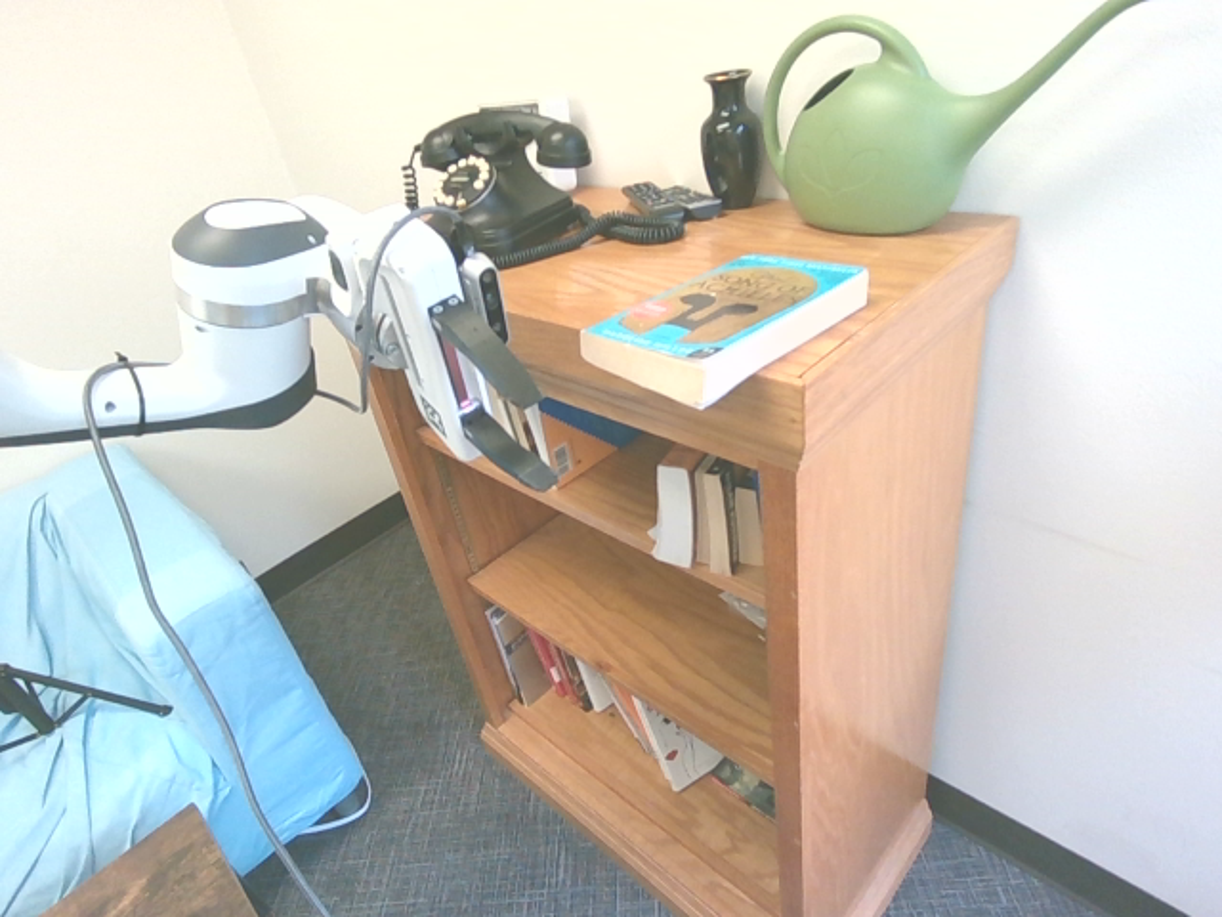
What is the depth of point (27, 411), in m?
0.500
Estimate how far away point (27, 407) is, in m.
0.499
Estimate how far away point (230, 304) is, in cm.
54.7
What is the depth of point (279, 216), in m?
0.562
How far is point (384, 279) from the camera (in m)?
0.527
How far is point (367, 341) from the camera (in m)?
0.576
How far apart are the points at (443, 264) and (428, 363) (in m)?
0.084
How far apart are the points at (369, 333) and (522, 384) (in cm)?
17.1
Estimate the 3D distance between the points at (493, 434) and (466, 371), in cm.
5.2
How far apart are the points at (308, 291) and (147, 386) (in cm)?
14.0
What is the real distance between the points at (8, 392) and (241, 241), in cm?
17.6
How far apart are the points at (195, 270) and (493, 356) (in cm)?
23.7
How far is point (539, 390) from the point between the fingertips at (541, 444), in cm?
4.7
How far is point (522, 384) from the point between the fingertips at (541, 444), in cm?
4.9
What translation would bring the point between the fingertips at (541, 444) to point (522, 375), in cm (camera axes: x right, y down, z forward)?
-1.0, -4.3, -2.8
